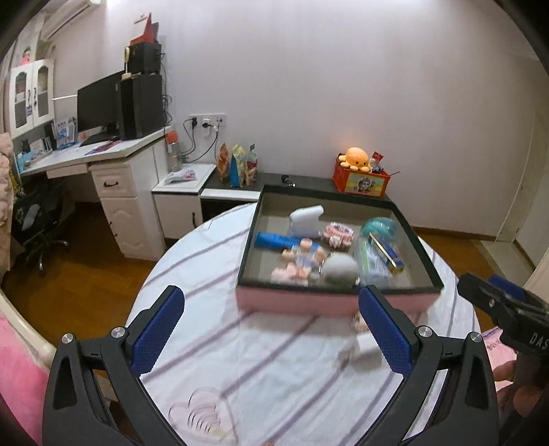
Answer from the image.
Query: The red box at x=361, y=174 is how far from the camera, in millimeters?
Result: 1134 mm
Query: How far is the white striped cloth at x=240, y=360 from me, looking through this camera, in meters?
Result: 0.19 m
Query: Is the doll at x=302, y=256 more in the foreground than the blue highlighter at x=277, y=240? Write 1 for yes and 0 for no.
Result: 1
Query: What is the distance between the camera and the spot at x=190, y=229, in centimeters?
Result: 121 cm
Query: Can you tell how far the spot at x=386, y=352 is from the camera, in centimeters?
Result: 7 cm
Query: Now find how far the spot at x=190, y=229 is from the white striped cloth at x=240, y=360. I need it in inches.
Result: 44 in
